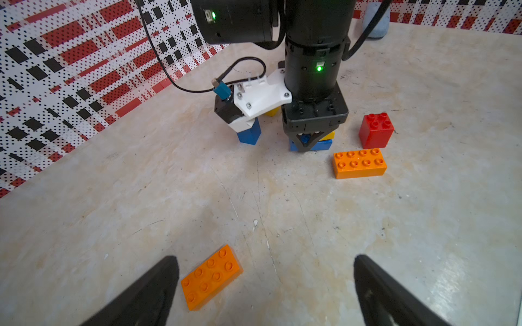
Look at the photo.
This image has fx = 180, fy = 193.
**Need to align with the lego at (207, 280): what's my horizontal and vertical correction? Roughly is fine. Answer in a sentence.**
The offset is 2 in to the left and 5 in down.

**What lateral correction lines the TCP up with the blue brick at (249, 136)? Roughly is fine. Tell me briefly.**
My estimate is 1 in to the left.

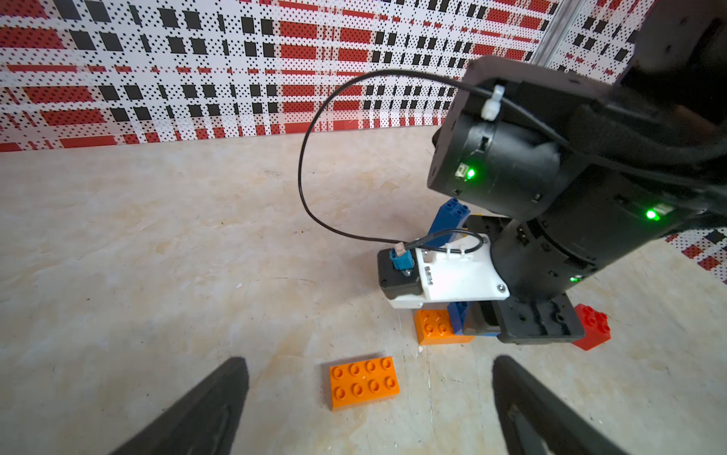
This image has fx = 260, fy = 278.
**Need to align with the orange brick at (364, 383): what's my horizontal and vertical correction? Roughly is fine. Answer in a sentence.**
The offset is 0 in to the left and 6 in down.

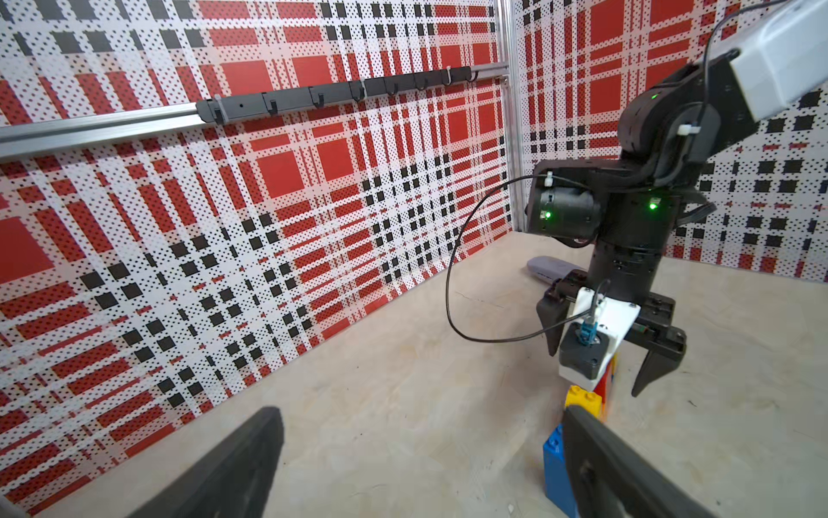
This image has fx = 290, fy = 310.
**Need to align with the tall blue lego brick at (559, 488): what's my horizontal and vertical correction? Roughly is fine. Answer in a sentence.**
The offset is 5 in to the right and 9 in down.

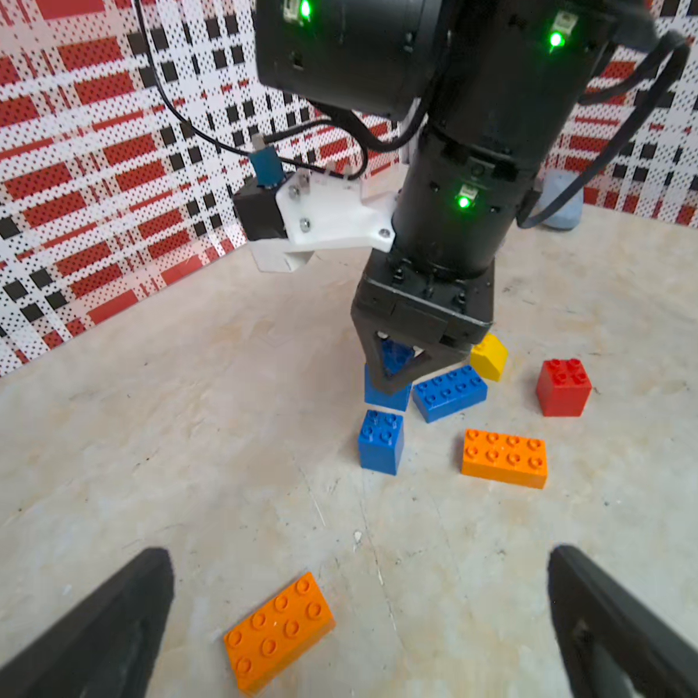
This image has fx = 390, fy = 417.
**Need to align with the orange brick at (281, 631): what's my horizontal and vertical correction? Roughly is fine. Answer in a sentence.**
The offset is 2 in to the left and 7 in down.

